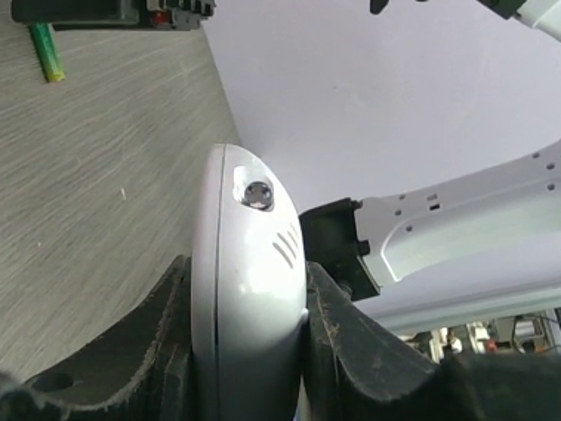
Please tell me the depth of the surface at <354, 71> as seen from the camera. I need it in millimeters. 751
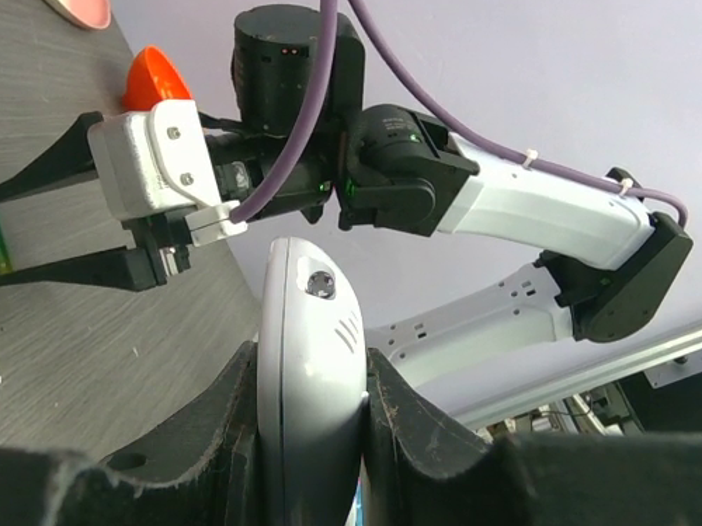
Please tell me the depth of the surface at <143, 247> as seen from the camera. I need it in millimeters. 280
